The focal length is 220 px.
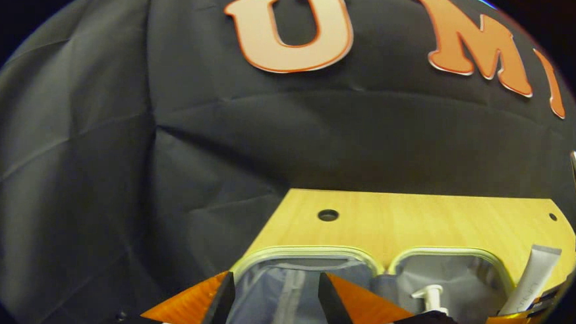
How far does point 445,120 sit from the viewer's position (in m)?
0.398

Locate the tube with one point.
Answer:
(534,276)

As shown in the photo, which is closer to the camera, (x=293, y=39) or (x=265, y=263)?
(x=265, y=263)

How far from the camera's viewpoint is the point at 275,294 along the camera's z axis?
9.76 inches

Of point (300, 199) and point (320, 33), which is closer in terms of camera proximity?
point (320, 33)

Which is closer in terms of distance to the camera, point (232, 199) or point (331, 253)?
point (331, 253)

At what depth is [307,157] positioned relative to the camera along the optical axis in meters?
0.569

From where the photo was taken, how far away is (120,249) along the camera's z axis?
0.442 metres

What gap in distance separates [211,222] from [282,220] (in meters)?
0.297

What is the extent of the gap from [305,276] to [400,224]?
0.288 metres

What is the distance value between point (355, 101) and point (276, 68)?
0.651 feet

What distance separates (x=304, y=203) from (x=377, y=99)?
0.363 meters

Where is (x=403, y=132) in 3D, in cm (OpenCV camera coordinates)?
(28.0, -9.0, 45.2)

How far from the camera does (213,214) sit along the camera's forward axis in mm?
647

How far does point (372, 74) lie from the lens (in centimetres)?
40.3

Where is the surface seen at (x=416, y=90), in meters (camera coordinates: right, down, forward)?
(0.290, -0.195, 0.387)

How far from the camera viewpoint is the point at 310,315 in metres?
0.206

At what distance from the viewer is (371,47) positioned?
0.368m
